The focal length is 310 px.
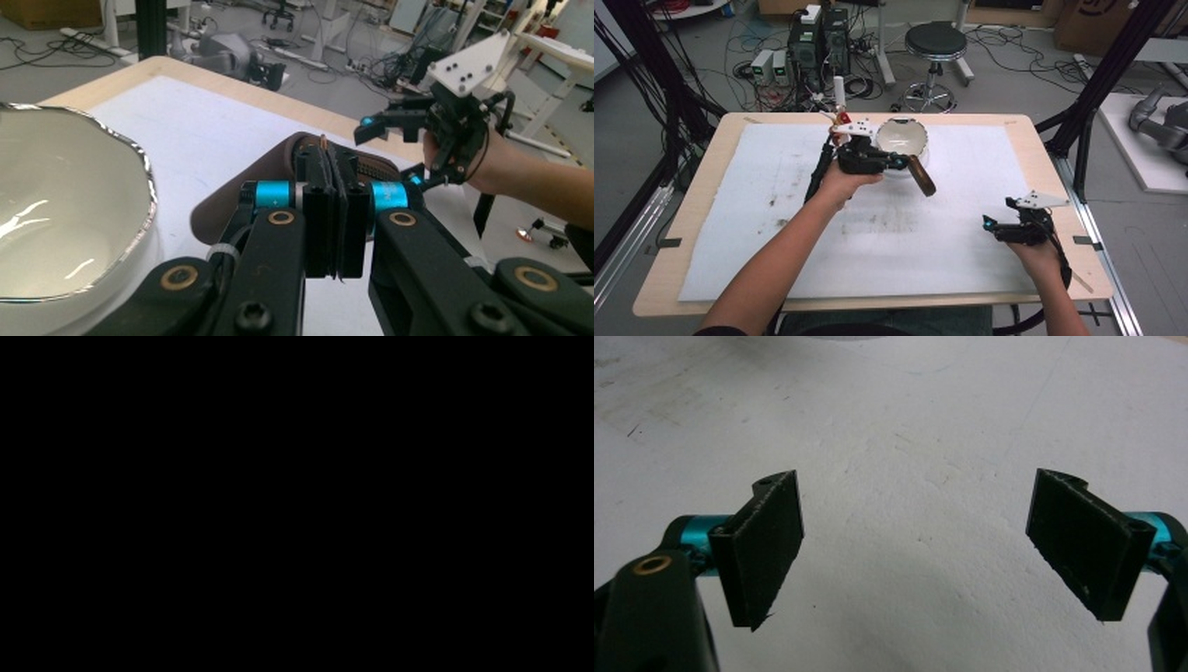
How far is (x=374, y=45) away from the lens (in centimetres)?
341.6

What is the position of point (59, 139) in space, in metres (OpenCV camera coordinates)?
(-0.157, -0.019, 0.199)

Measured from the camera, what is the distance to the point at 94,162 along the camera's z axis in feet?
0.685

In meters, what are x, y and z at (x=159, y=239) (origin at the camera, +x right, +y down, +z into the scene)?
(-0.110, 0.057, 0.240)

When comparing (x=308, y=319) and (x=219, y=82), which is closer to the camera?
(x=308, y=319)

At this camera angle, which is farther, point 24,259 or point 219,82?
point 219,82

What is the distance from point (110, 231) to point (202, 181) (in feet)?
0.360

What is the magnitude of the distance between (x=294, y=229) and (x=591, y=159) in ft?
10.067

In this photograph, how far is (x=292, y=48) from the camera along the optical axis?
275.7 centimetres

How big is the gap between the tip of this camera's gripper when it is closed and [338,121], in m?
0.441

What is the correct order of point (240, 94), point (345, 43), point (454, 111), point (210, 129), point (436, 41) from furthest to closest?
point (345, 43)
point (436, 41)
point (240, 94)
point (210, 129)
point (454, 111)

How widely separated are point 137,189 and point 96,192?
0.042 metres

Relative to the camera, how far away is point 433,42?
101.10 inches

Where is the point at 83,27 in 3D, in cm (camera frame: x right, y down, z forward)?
(-146.0, -96.2, 205.7)

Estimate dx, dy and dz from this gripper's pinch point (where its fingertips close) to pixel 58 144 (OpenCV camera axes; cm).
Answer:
(-16.9, -2.3, 8.7)

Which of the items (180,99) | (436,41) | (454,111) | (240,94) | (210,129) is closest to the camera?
(454,111)

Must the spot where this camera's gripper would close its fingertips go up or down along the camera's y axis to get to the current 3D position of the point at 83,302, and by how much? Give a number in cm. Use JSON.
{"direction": "down", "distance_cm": 6.3}

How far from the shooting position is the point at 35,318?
14.3 cm

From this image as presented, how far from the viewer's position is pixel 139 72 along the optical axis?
1.669 feet

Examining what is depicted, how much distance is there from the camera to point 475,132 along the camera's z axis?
290 mm

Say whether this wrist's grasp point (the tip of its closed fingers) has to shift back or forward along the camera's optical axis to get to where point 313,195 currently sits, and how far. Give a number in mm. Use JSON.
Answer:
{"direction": "back", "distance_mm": 33}

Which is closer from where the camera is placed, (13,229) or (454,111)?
(13,229)

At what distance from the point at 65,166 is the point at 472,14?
297.7 centimetres

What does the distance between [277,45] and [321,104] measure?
1034mm

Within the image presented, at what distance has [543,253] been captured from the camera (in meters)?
1.418

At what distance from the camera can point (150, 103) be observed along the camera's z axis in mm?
414

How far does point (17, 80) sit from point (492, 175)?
1.903m
